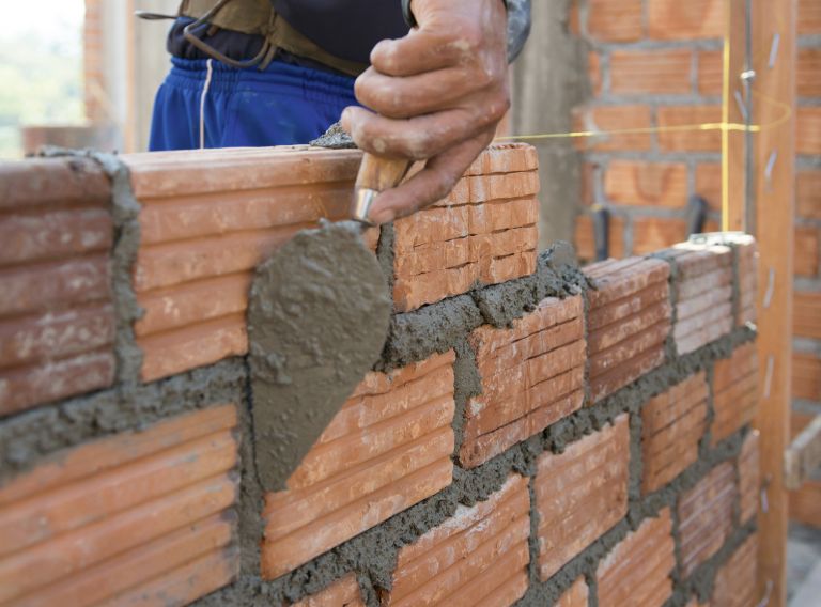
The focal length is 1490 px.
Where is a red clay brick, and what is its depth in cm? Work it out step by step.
Position in the image: (365, 465)
Edges: (262, 572), (452, 352)
Span in pixels = √((452 − 262)² + (572 − 352)²) = 291 px
Physical span ≈ 25.0 cm
Depth = focal length × physical span / span in pixels = 1490 × 25.0 / 291 = 128.0 cm
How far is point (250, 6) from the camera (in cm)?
164.5
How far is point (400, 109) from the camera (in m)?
1.168
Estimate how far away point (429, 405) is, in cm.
135.2
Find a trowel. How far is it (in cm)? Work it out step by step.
Position in the image: (315, 327)
Edges: (264, 487), (370, 154)
Span in pixels = √((370 − 264)² + (487 − 154)²) = 349 px
Physical span ≈ 27.9 cm
Depth = focal length × physical span / span in pixels = 1490 × 27.9 / 349 = 119.1 cm
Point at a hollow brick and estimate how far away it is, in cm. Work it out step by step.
Position in the image: (581, 494)
Edges: (542, 579), (621, 415)
Span in pixels = √((621 − 542)² + (579 − 415)²) = 182 px
Physical span ≈ 19.5 cm
Depth = focal length × physical span / span in pixels = 1490 × 19.5 / 182 = 159.6 cm
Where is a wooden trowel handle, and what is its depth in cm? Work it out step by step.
Position in the image: (375, 182)
Edges: (353, 215), (392, 159)
Span in pixels = √((392 − 353)² + (215 − 159)²) = 68 px
Physical span ≈ 5.4 cm
Depth = focal length × physical span / span in pixels = 1490 × 5.4 / 68 = 118.3 cm
